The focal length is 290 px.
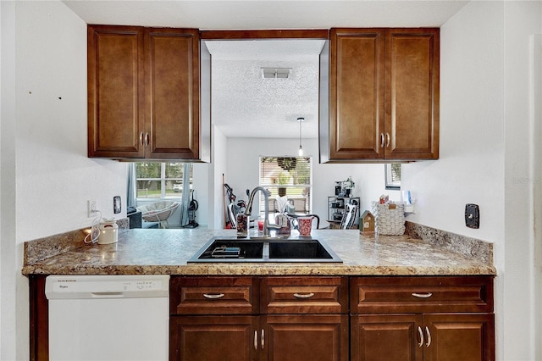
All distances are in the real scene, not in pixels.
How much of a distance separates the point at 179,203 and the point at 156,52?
241 inches

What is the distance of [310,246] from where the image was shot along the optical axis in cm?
197

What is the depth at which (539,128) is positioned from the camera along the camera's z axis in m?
1.33

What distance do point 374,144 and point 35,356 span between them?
210cm

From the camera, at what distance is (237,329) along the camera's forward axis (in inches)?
54.6

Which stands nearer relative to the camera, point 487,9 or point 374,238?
point 487,9

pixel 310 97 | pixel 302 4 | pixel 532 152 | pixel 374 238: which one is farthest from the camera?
pixel 310 97

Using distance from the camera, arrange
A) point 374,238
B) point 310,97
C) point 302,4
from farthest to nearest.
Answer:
point 310,97, point 374,238, point 302,4

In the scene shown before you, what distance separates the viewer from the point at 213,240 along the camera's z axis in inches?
75.6

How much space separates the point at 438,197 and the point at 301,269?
104 cm

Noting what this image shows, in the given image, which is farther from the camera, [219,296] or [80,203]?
[80,203]

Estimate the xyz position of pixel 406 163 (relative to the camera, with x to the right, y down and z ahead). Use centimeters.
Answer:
(101, -13, 215)

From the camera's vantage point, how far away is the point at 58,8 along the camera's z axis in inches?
61.4

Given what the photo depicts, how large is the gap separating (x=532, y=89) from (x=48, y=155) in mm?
2379

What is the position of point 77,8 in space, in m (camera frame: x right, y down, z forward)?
(-1.09, -0.96, 1.63)

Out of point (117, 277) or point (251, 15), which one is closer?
point (117, 277)

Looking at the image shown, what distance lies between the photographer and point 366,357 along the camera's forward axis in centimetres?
138

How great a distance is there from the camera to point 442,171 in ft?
5.82

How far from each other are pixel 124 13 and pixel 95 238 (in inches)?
54.2

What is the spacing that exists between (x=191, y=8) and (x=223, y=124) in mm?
3823

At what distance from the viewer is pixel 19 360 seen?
135 cm

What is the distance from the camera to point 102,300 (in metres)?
1.38

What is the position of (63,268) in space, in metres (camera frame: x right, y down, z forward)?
(-0.99, 0.42, 1.38)
